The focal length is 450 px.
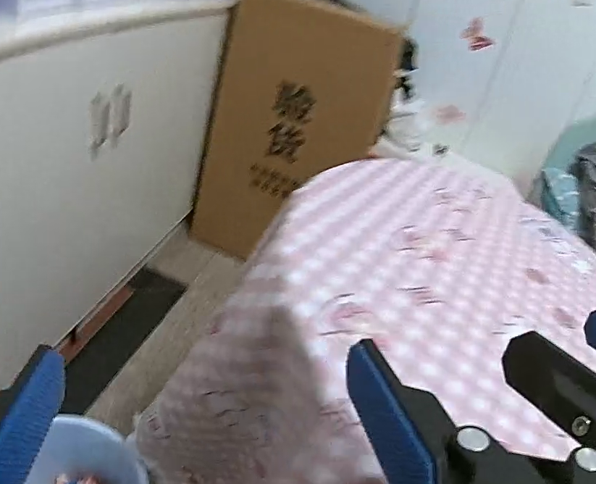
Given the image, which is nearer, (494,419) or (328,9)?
(494,419)

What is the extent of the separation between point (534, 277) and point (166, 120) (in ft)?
2.828

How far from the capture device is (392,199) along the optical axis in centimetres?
49.9

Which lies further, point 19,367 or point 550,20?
point 550,20

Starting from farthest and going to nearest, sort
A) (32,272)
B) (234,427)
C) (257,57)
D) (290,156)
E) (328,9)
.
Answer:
(290,156)
(257,57)
(328,9)
(32,272)
(234,427)

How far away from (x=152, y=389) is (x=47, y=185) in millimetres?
561

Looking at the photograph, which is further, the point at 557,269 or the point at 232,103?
the point at 232,103

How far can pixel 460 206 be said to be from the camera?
0.548 m

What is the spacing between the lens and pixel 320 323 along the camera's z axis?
30.7cm

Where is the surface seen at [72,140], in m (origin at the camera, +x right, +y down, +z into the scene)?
(-0.380, -0.175, 0.675)

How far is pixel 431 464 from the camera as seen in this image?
7.3 cm

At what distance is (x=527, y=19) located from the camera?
1.459 m

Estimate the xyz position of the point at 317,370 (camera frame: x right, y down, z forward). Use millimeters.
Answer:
(14, 81, 276)

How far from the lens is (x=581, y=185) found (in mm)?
1503

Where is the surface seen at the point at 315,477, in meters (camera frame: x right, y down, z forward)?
(0.017, 0.147, 0.252)

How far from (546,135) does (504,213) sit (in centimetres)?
140.8

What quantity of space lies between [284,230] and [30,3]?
0.586m

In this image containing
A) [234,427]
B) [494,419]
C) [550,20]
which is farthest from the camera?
[550,20]

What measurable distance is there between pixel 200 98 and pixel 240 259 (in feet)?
1.809

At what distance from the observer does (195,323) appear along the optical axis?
1186 millimetres

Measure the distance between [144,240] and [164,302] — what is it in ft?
0.612

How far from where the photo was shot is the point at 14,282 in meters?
0.660

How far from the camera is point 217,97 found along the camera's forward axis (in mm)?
1246
